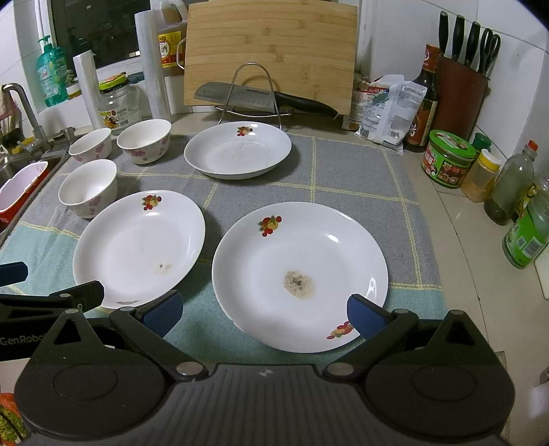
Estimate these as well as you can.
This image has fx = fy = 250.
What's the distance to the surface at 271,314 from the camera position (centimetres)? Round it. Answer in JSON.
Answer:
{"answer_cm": 25}
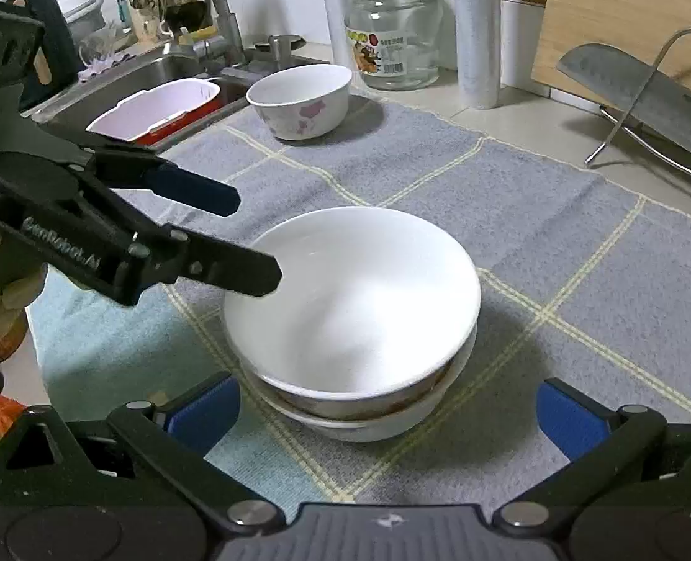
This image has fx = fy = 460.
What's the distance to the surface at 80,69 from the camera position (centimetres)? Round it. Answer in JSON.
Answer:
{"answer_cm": 95}
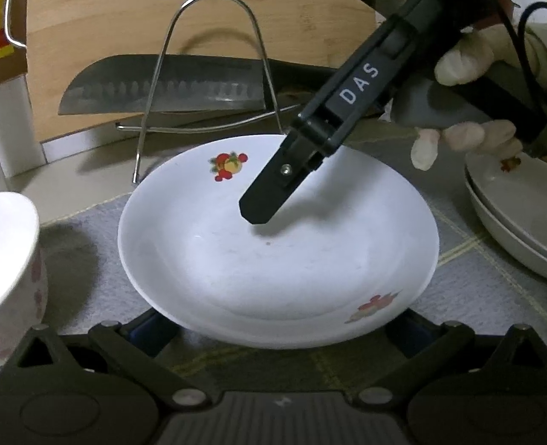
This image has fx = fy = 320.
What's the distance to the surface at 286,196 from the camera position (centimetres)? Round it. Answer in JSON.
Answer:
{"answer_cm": 15}
